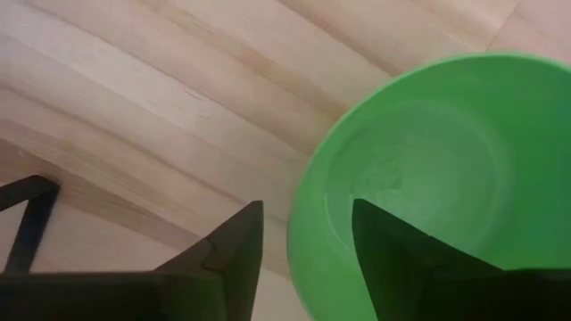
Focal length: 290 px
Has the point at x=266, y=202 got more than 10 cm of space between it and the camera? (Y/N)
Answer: Y.
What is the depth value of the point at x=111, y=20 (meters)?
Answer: 0.129 m.
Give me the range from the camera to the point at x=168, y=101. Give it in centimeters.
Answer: 13.6 cm.
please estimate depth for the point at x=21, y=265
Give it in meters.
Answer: 0.148 m.
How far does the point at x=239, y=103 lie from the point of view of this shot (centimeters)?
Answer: 13.7 cm.
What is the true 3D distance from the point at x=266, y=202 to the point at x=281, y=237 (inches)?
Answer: 0.8 in.
